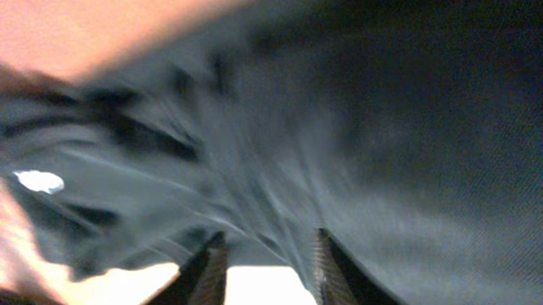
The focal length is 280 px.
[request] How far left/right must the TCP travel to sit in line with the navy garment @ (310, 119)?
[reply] Right 2 centimeters.
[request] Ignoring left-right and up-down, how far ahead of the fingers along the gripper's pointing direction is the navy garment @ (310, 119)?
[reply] Roughly 7 centimeters.
